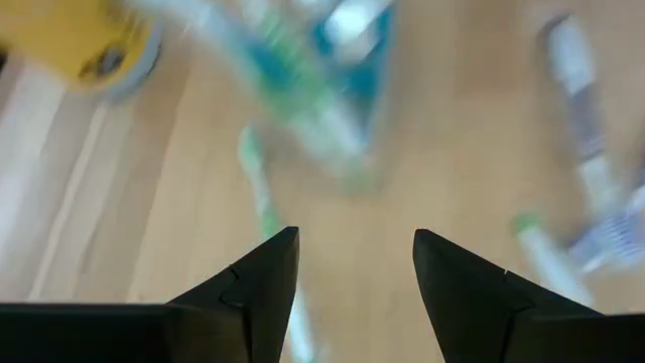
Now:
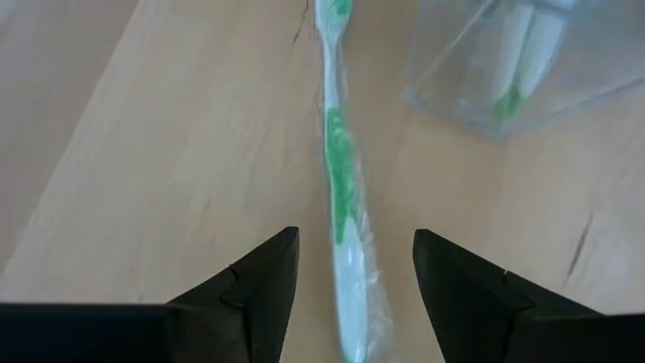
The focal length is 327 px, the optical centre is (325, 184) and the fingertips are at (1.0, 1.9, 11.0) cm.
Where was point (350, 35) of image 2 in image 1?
[272, 166]
